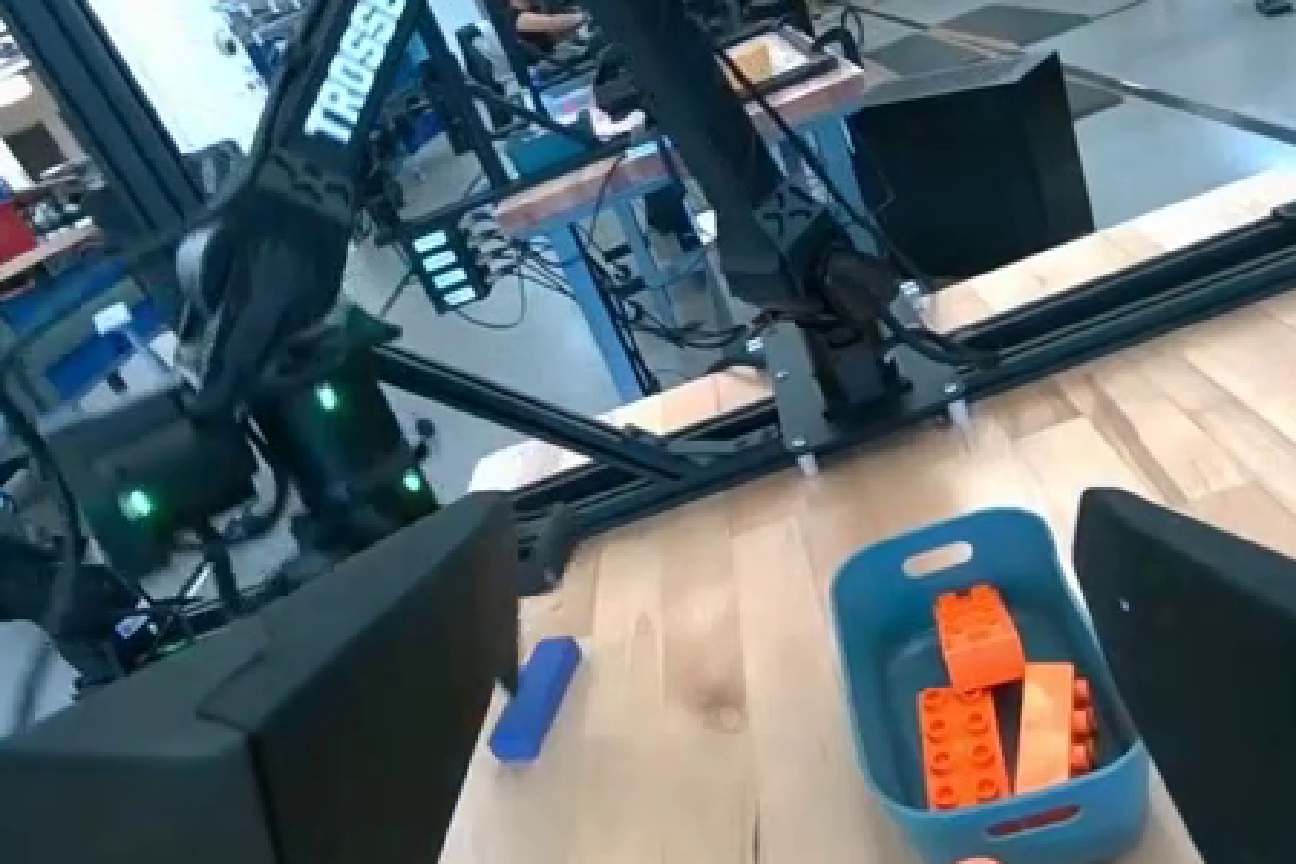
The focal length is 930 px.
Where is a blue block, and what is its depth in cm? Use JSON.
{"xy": [525, 724], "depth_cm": 49.8}
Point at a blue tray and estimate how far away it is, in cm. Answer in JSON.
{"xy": [1061, 828], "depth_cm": 31.3}
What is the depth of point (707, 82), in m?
0.53
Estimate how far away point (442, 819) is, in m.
0.08
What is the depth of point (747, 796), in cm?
41.8
